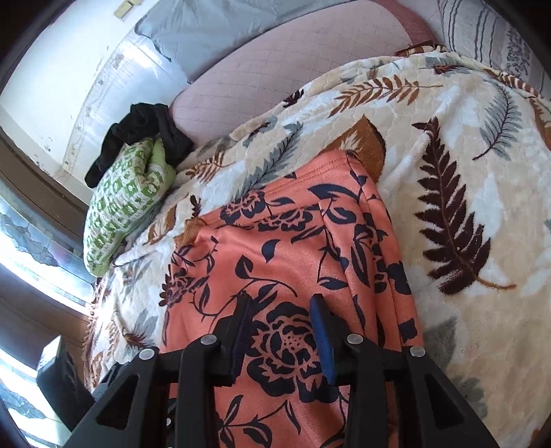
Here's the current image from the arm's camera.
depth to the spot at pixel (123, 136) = 46 centimetres
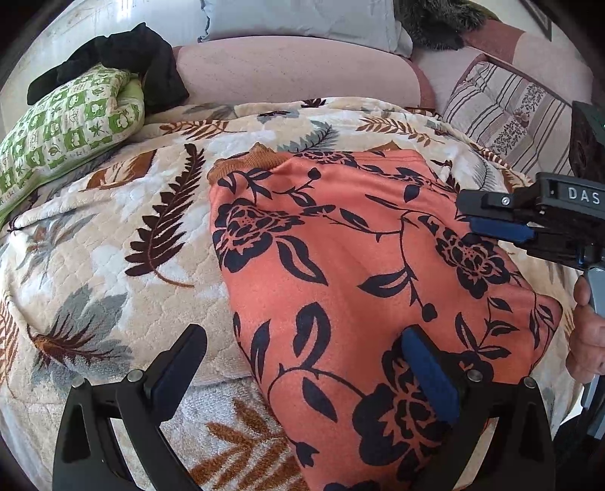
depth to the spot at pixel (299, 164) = 19 centimetres
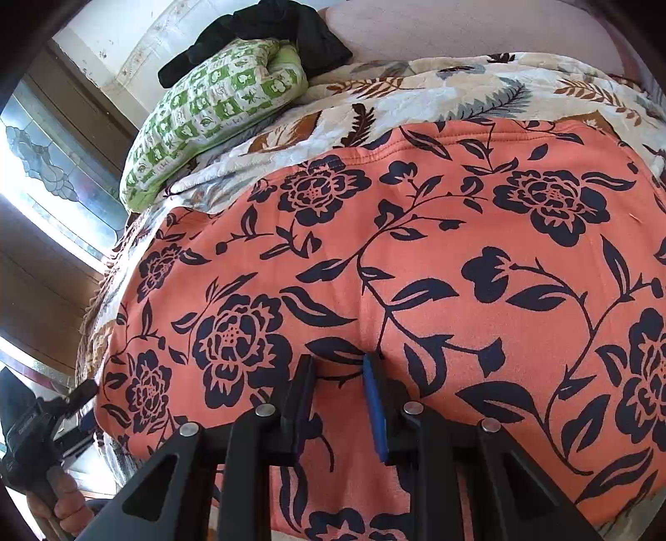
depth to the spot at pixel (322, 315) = 13 centimetres
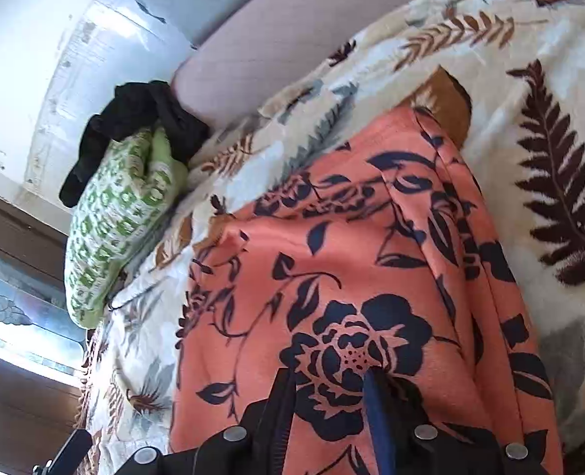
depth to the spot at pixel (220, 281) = 22 centimetres
